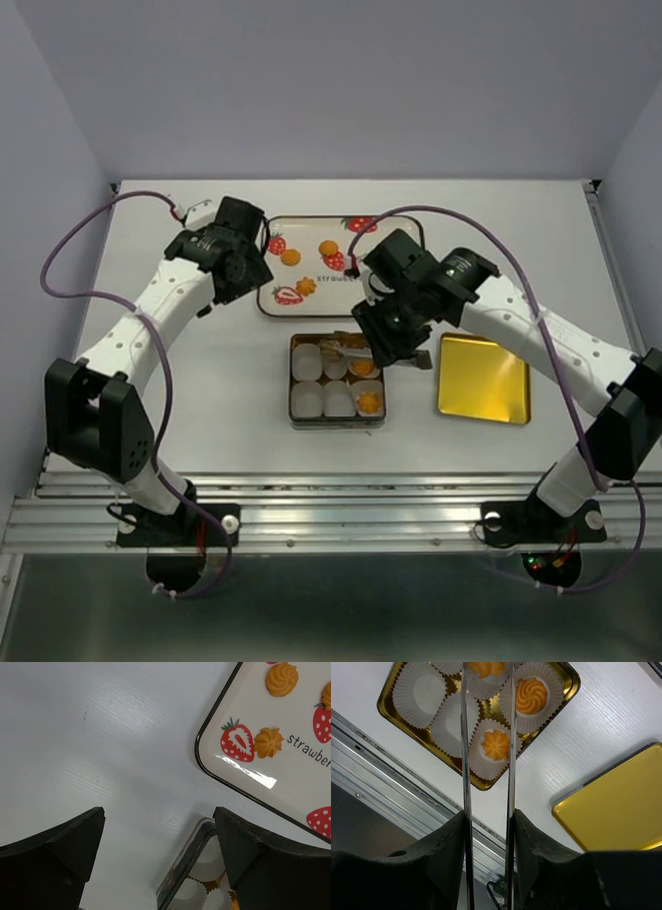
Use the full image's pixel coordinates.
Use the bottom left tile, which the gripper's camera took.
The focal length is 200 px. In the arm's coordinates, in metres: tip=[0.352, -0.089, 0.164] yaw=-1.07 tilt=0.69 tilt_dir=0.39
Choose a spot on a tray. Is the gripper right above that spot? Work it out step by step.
Tray: at (300, 778)
Where the gripper would land: (153, 779)
Gap right in the image: about 0.224 m
Gap up in the image: about -0.004 m
Image right, in the arm's axes = (cos(yaw), sin(yaw)) = (cos(-1.07), sin(-1.07)) = (0.480, -0.877)
Image up, in the arm's axes = (-sin(yaw), cos(yaw)) = (0.877, 0.480)
Move = gap right * image right + gap up * image up = 0.224 * (0.480, -0.877) + (-0.004) * (0.877, 0.480) = (0.104, -0.198) m
New position = tip + move = (0.352, -0.089) + (0.104, -0.198) = (0.456, -0.287) m
Distance to move = sqrt(0.104^2 + (-0.198)^2) = 0.224 m
Lined up (within 0.02 m)? 0.224 >= 0.02, so no
